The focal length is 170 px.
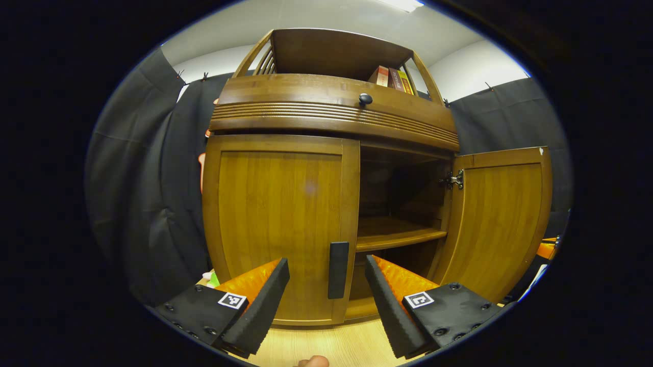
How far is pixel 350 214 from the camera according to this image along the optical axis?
0.29 meters

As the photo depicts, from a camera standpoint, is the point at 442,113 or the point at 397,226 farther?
the point at 397,226

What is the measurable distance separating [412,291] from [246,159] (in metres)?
0.29

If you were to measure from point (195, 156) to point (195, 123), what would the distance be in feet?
0.80

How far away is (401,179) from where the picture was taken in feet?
1.85

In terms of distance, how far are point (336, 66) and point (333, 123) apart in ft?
2.07

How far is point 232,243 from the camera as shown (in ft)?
0.81

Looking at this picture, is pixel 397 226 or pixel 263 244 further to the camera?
pixel 397 226

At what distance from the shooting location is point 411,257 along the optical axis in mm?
469

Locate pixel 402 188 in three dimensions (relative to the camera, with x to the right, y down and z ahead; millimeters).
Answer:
(281, 10, 555)

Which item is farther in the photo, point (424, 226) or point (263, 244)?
point (424, 226)

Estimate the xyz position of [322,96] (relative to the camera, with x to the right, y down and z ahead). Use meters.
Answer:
(-0.008, -0.186, 0.259)

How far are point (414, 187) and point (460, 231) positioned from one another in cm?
24.4

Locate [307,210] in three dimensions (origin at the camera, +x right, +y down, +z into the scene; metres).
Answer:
(-0.032, 0.047, 0.273)

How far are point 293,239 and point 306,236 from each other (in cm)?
2.4

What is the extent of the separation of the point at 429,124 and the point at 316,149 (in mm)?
268

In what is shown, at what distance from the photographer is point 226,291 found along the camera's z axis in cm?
7.1

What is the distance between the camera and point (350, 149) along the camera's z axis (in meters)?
0.27

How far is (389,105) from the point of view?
28.0 cm

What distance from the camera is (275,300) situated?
9.1cm

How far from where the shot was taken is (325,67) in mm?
602

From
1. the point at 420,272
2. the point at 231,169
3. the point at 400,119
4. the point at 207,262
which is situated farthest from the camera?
the point at 207,262

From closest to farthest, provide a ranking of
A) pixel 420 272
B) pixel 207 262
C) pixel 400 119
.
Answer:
pixel 400 119
pixel 420 272
pixel 207 262
